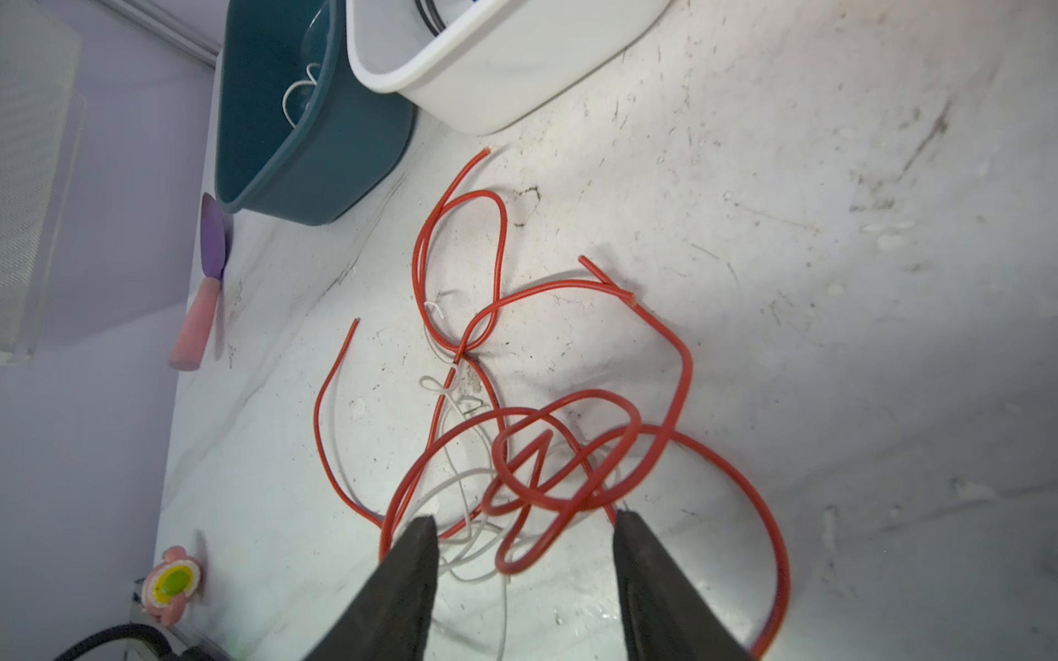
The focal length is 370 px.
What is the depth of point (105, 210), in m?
0.484
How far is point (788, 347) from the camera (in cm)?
12.0
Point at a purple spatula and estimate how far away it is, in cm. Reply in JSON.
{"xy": [189, 350], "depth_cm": 37.9}
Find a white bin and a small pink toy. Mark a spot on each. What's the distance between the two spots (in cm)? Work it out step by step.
White bin: at (516, 49), depth ≈ 14.8 cm
Small pink toy: at (171, 584), depth ≈ 32.3 cm
Offset in the image plane ≈ 43.9 cm
Depth offset = 32.3 - 14.8 = 17.5 cm
Straight-line distance = sqrt(offset in the image plane^2 + depth offset^2) = sqrt(43.9^2 + 17.5^2) = 47.3 cm
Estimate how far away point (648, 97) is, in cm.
15.9
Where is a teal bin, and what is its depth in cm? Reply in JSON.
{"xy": [299, 173], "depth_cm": 22.8}
